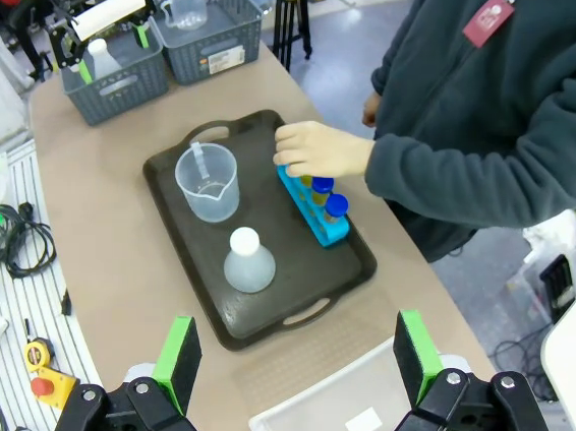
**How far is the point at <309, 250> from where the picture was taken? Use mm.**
629 millimetres.

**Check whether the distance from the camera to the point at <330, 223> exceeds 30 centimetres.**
Yep.

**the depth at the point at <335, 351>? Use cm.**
56.3 centimetres.

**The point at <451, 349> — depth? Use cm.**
56.6 centimetres.

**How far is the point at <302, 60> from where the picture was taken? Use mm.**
2113 millimetres.

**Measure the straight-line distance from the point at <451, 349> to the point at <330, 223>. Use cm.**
30.6 centimetres.

